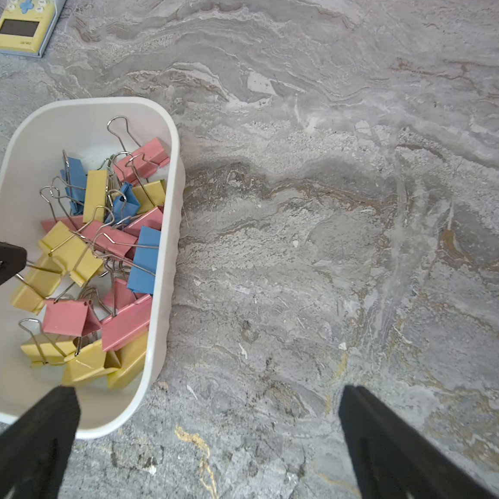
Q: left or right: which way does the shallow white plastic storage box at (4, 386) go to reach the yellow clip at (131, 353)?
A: right
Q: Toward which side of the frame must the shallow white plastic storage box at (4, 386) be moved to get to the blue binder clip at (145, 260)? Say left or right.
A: right
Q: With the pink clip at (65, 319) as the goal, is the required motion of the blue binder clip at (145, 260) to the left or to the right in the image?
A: left
